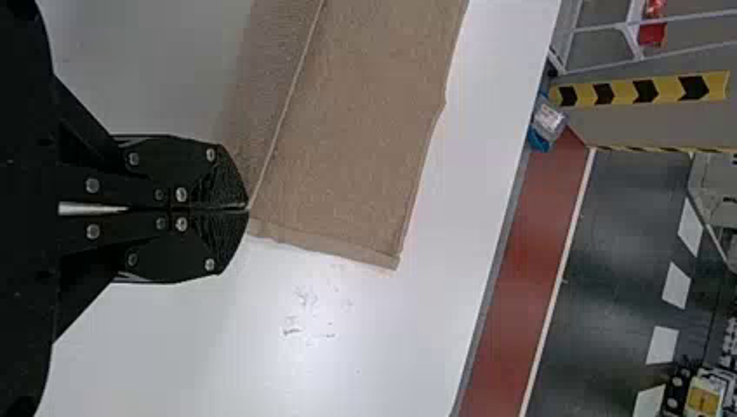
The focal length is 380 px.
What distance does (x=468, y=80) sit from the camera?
18.56 inches

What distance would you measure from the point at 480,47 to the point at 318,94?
256mm

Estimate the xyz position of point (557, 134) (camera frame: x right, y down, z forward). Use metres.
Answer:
(1.022, -0.404, 2.098)

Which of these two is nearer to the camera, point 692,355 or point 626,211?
point 626,211

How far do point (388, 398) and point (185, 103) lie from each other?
0.39 metres

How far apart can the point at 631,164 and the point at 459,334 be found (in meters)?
3.83

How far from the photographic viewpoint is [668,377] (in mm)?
6430

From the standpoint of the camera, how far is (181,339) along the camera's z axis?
11.44 inches

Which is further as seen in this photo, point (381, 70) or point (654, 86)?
point (654, 86)

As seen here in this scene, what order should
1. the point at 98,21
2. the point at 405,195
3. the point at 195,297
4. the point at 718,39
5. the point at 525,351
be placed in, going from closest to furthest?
the point at 98,21 → the point at 195,297 → the point at 405,195 → the point at 718,39 → the point at 525,351

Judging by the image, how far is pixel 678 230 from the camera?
5331mm

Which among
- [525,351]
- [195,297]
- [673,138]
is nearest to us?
[195,297]

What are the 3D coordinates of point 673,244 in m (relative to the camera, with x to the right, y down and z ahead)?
(4.199, 0.523, 5.243)

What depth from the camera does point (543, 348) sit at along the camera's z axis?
9.114 ft

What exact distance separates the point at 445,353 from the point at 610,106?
6.922 feet

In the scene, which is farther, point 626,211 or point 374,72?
point 626,211

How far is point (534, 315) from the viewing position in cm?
259.5

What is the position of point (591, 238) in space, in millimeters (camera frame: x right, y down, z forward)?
(1820, 268, 3136)

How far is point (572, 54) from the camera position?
2.18 meters

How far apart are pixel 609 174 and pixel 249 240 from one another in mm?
3570

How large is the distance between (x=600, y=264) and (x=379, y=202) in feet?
11.87

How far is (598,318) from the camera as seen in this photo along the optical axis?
3.54 metres

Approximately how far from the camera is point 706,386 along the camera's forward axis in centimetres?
640.8
